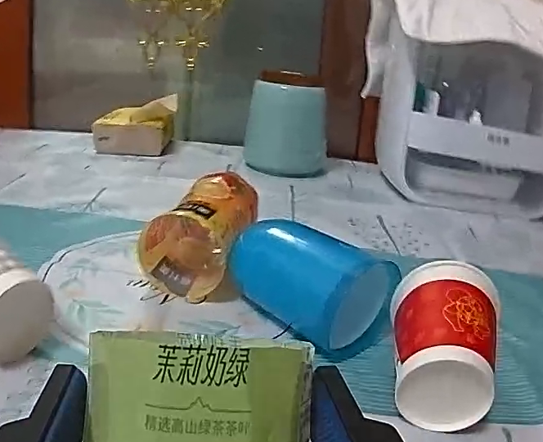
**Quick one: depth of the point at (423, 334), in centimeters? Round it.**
Its depth is about 26 centimeters.

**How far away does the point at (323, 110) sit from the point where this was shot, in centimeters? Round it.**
Close to 72 centimeters.

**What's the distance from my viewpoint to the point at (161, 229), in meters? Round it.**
It's 0.36 meters away.

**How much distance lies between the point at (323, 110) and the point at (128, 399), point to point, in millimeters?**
Somewhere around 655 millimeters.

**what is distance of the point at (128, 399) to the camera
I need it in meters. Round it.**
Estimated at 0.10 meters.

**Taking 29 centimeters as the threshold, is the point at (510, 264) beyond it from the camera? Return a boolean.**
True

